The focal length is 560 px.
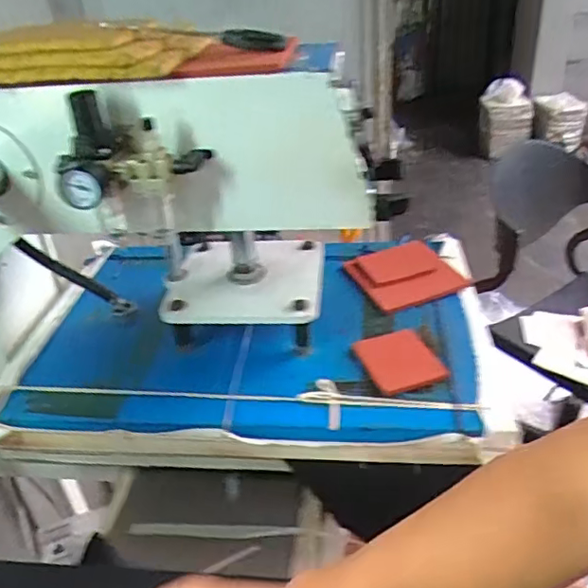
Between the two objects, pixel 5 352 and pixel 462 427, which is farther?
pixel 5 352

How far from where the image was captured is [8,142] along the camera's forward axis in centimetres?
58.1

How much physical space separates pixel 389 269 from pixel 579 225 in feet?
6.82

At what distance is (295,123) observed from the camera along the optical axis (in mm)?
567

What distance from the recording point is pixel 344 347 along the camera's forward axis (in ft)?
2.37

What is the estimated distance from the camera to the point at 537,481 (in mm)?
371

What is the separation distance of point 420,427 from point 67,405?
1.330 ft

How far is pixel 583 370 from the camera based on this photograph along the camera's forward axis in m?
1.24

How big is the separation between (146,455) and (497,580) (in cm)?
41.3

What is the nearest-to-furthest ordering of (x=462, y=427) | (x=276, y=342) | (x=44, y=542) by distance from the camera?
(x=462, y=427) < (x=276, y=342) < (x=44, y=542)

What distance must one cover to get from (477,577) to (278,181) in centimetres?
41.0

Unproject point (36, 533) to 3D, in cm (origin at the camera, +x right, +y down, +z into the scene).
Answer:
(-50.5, 47.0, 108.5)

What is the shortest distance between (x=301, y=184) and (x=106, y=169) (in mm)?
199

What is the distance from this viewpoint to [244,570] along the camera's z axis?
0.61 m

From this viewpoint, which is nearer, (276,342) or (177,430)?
(177,430)

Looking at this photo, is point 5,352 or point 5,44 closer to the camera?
point 5,44

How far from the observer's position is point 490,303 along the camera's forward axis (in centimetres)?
231.4

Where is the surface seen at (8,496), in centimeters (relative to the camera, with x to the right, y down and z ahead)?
(-55.2, 39.1, 106.5)

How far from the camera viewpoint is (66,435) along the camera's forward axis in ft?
2.09

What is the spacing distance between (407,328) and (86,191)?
0.43m

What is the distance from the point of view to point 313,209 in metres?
0.61

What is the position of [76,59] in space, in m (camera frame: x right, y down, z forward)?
(-0.199, -0.214, 0.503)

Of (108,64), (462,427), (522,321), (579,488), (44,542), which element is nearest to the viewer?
(579,488)
